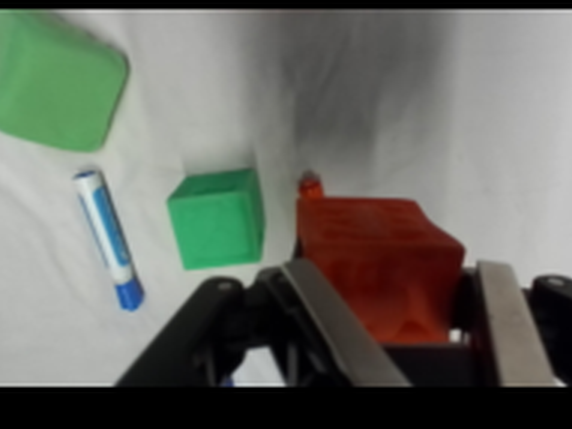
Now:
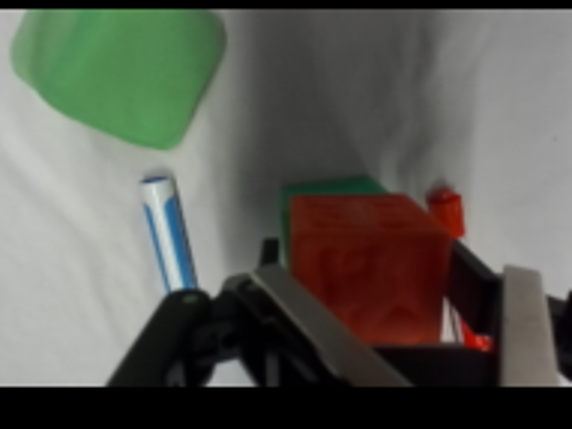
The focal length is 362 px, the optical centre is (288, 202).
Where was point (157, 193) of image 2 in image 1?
[87, 185]
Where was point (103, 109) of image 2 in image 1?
[33, 127]
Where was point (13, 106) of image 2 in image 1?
out of view
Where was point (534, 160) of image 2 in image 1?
[378, 154]
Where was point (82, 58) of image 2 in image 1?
[11, 93]
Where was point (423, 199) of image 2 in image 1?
[296, 185]
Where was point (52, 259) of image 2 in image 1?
[14, 235]
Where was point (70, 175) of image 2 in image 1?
[21, 171]
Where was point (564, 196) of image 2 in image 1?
[403, 181]
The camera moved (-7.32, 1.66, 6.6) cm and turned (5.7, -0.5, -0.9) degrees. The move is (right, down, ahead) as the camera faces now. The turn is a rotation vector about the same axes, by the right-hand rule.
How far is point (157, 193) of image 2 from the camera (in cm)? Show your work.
Match in image 1: (87, 185)
Lens distortion: small
With the camera's turn undone = (87, 185) rotated by (-5.7, 0.5, 0.9) degrees = (91, 218)
Shift in x = 91 - 157 = -66 px
Pixels from centre = 91 - 288 = -197 px
Depth = (focal length * move right - pixels from centre * move ahead) / shift = (362 * (-7.32) - (-197) * 6.6) / (-66) = (-2649.84 - (-1300.2)) / (-66) = -1349.64 / (-66) = 20.4 cm
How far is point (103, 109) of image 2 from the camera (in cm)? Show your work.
Match in image 1: (33, 127)
Lens distortion: small
With the camera's turn undone = (33, 127) rotated by (-5.7, 0.5, 0.9) degrees = (43, 160)
Shift in x = 43 - 103 = -60 px
Pixels from centre = 43 - 288 = -245 px
Depth = (focal length * move right - pixels from centre * move ahead) / shift = (362 * (-7.32) - (-245) * 6.6) / (-60) = (-2649.84 - (-1617)) / (-60) = -1032.84 / (-60) = 17.2 cm
